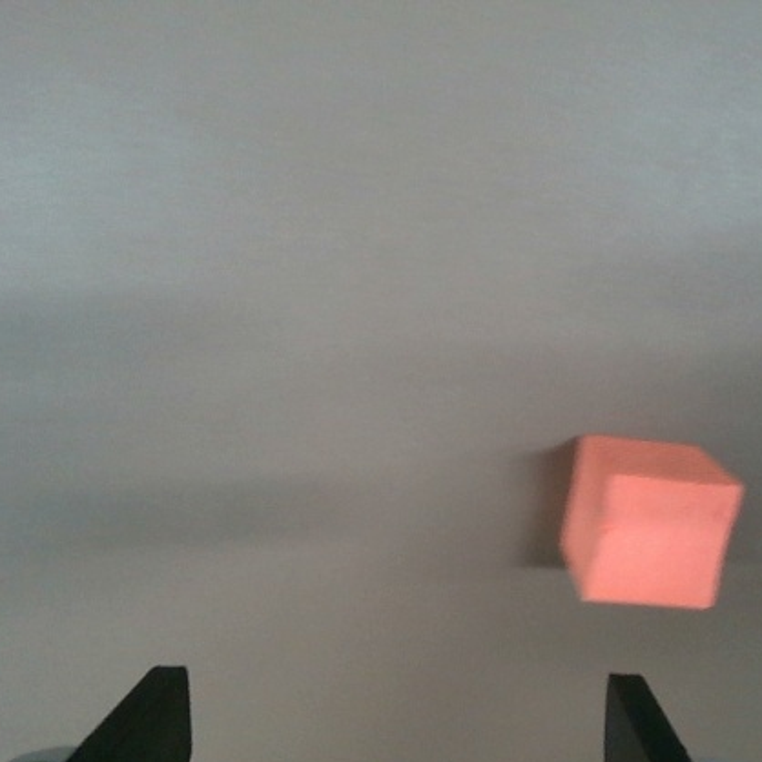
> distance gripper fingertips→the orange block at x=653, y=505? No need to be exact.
18 cm from the fingertips.
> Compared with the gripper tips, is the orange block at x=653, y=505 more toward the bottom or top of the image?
The orange block at x=653, y=505 is nearer the top of the image than the gripper tips.
